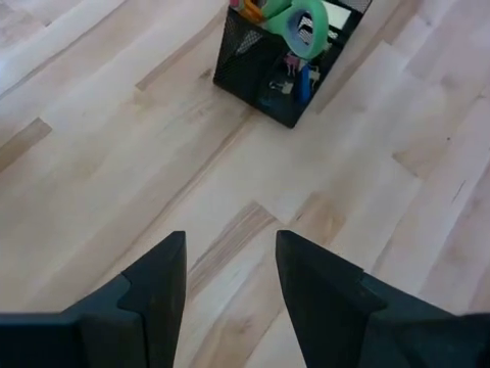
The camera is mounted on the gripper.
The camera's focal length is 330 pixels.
Expressed in the hand's own frame, the displacement to the organizer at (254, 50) is 4 cm to the right, 7 cm up and 25 cm forward.
